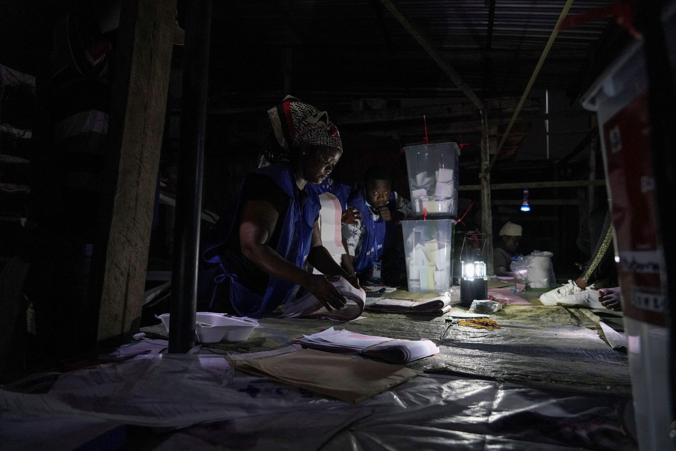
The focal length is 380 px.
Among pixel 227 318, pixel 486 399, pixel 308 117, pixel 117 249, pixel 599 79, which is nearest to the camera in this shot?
pixel 599 79

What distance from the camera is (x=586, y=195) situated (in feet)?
25.2

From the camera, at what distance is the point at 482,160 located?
16.0 feet

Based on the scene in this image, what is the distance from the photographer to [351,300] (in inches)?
86.5

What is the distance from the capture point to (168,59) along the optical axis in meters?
1.55

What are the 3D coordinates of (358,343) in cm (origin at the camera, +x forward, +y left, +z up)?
(145, -8, -45)

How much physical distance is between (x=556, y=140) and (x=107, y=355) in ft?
32.7

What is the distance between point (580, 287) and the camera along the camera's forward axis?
2824mm

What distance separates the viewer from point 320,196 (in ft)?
12.4

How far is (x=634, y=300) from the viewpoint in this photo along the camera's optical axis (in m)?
0.50

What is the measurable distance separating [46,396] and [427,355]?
1116mm

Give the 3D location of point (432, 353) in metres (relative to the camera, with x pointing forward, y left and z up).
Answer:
(1.41, -0.35, -0.47)

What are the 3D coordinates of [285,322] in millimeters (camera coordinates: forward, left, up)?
(2064, 288, -527)

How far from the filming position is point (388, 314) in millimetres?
2389

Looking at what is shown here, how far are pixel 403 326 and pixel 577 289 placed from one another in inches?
63.4

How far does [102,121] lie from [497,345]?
2.01 metres

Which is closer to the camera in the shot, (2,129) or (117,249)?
(117,249)

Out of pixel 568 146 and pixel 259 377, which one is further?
pixel 568 146

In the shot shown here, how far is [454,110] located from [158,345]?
4.80 m

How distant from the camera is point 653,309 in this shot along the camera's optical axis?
459 mm

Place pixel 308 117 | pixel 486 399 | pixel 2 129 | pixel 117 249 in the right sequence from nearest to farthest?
1. pixel 486 399
2. pixel 117 249
3. pixel 308 117
4. pixel 2 129

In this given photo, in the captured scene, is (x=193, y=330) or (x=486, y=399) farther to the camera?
(x=193, y=330)

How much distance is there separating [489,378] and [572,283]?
85.8 inches
